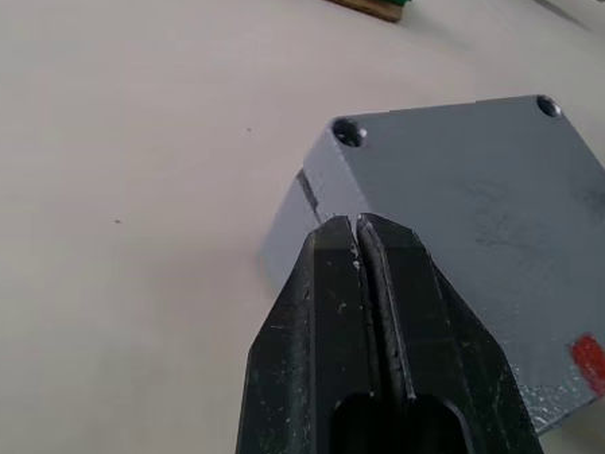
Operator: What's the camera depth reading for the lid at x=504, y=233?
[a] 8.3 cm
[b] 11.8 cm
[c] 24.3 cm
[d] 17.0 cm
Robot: b
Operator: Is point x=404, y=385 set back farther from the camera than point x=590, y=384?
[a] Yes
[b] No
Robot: b
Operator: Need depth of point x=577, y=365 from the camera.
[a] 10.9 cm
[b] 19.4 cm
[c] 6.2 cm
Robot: a
